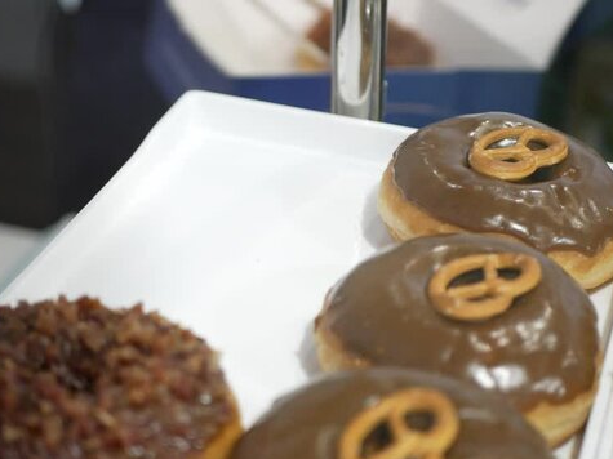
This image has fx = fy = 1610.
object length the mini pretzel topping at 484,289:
3.8 centimetres
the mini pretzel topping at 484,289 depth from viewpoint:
53.9 centimetres
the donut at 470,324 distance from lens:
53.4 centimetres
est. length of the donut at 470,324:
9.3 centimetres
